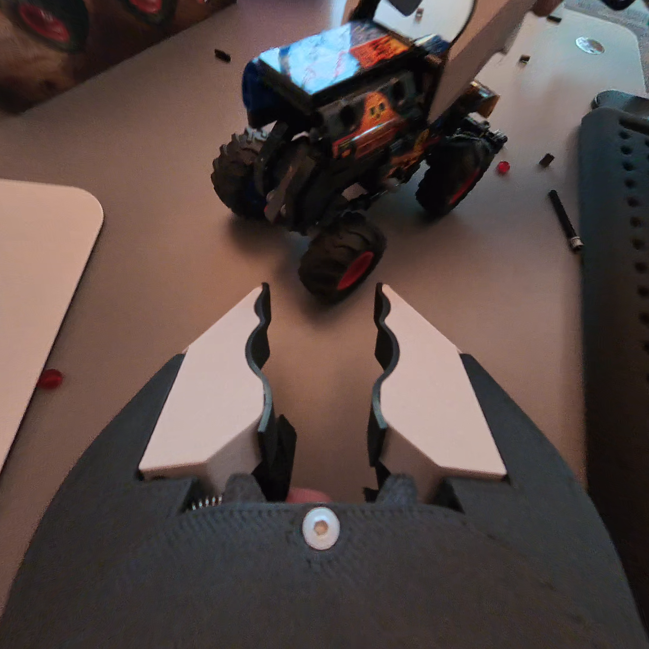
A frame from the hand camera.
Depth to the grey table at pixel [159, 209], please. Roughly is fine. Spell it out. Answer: Twenty-two centimetres
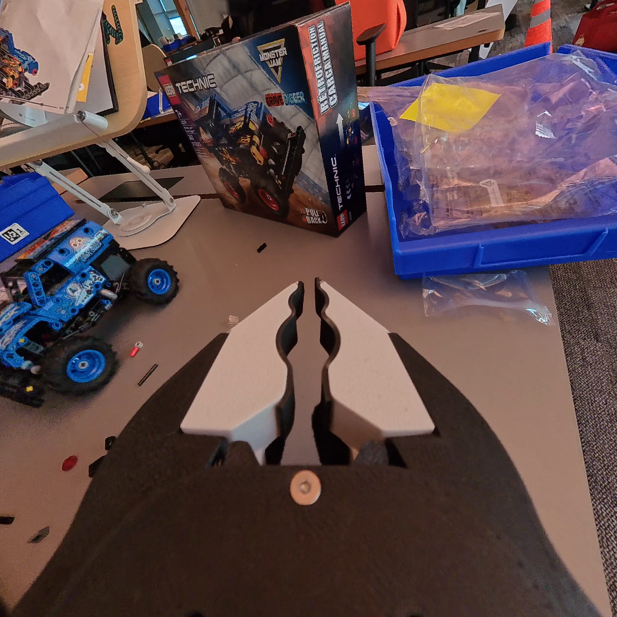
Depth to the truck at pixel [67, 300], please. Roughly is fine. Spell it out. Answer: Twenty-five centimetres
